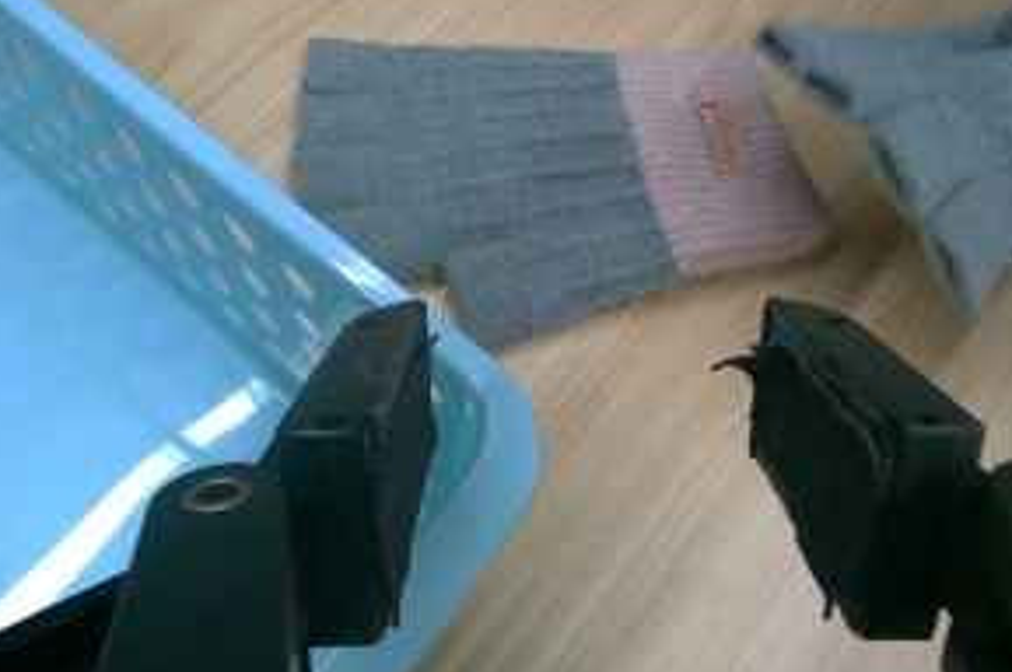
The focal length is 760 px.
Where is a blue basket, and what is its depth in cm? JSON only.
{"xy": [78, 295], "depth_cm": 20.3}
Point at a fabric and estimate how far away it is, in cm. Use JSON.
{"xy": [548, 176], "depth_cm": 22.6}
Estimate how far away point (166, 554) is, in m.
0.065
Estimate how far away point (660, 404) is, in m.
0.215
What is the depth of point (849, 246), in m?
0.248
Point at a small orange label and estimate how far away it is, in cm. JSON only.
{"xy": [723, 134], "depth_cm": 23.6}
